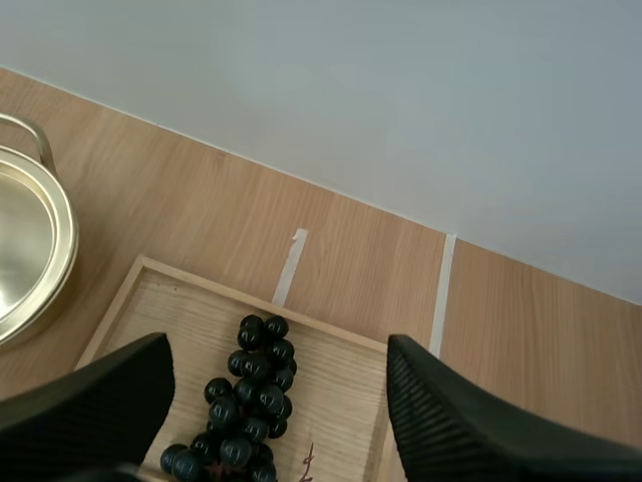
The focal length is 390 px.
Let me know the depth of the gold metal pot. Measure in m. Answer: 0.289 meters.
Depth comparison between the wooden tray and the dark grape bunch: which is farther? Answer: The wooden tray.
